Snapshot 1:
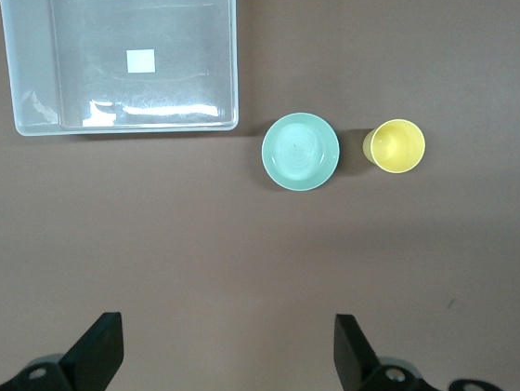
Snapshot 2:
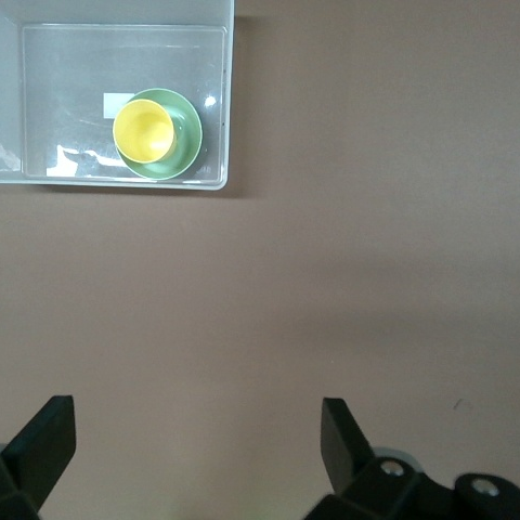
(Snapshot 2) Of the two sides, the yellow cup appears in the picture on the left.
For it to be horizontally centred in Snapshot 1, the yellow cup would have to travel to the left.
